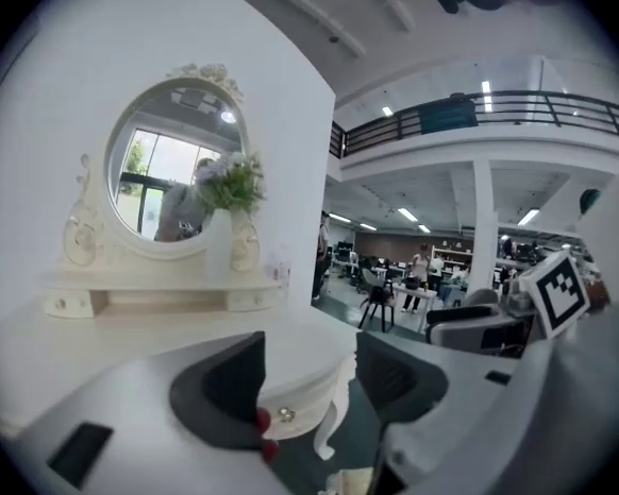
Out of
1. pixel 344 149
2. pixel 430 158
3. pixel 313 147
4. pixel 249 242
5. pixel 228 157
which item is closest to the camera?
pixel 228 157

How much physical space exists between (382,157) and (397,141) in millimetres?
360

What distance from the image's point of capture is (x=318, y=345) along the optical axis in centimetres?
34.8

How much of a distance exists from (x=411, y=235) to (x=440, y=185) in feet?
9.36

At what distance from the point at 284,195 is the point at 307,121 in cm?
44.6

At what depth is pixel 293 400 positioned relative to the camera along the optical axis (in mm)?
236

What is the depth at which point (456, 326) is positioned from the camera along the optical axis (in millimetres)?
114

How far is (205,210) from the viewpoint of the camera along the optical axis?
442 millimetres

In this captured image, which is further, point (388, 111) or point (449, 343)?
point (388, 111)

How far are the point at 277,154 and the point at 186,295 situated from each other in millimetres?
623

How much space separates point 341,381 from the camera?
383 mm

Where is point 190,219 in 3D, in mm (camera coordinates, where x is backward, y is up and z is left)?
(-443, 92, 375)

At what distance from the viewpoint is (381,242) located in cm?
562.4

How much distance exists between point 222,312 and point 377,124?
3705 mm

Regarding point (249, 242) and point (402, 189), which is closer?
point (249, 242)

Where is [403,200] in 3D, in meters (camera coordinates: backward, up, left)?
(-3.775, 1.263, -2.459)

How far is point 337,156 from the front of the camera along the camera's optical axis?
3045 millimetres

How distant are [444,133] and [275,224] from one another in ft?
8.62

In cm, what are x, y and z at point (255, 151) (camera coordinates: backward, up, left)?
(-54.9, 36.8, 20.5)

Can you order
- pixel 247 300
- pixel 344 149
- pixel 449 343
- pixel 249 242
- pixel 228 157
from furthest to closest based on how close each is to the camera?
1. pixel 344 149
2. pixel 249 242
3. pixel 247 300
4. pixel 228 157
5. pixel 449 343

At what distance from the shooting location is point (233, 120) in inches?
19.05

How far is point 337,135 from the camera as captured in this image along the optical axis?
3.03 metres
